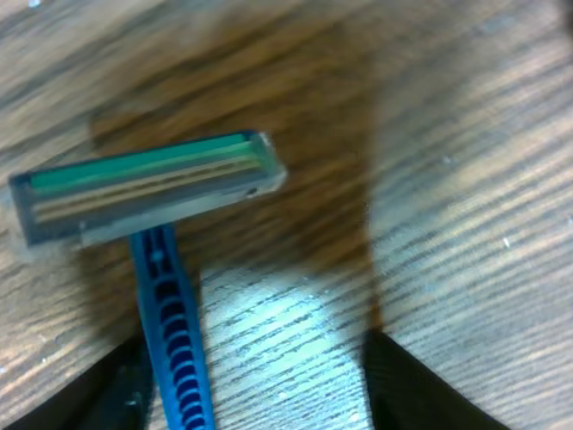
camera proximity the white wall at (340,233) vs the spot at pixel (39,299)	Not in frame.
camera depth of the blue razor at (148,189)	66 mm.
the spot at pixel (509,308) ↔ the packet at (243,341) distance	Packet not found.
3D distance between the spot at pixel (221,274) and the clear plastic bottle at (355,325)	Not in the image.
